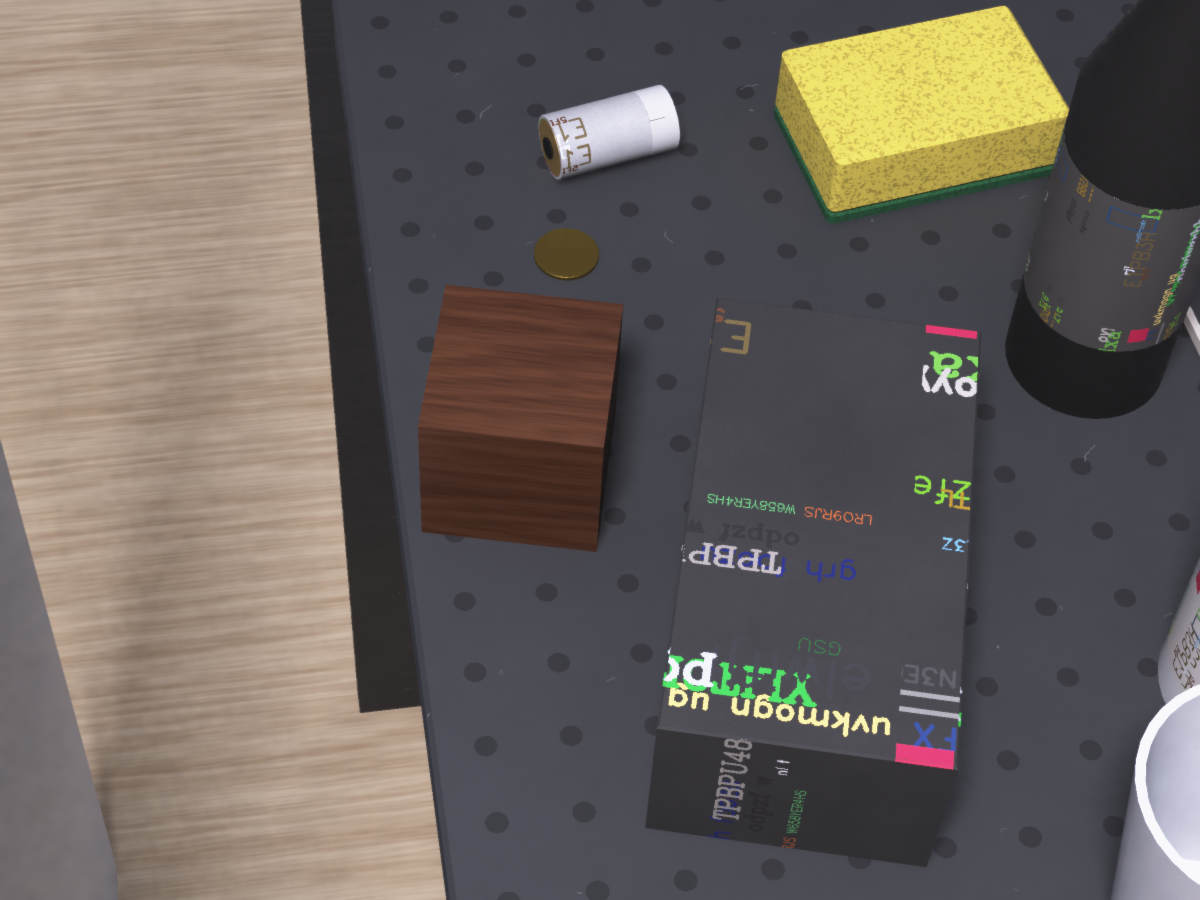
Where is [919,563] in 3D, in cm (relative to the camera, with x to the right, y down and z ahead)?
(10.2, 3.6, 77.2)

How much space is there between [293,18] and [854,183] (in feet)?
4.123

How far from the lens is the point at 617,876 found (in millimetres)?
776

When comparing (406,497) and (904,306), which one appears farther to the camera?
(904,306)

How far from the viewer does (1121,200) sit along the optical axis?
801 mm

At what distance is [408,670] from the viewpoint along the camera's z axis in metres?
1.658

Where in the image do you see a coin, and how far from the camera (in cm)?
[566,254], 92.7 cm

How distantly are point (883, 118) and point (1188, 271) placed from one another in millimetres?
149

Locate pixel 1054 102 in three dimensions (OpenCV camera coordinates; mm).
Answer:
(176, -135, 937)

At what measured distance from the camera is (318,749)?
167.6 cm

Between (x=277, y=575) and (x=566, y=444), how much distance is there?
98.9 cm

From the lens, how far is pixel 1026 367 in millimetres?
891

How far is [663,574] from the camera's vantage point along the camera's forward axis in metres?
0.845

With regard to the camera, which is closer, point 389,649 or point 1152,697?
point 1152,697

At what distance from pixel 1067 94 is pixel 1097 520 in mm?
213

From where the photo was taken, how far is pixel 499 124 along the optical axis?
3.180 ft

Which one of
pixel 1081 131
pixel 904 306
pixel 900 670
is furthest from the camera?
pixel 904 306

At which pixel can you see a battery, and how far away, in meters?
(609, 132), 0.938 meters

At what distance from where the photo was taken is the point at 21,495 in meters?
1.792
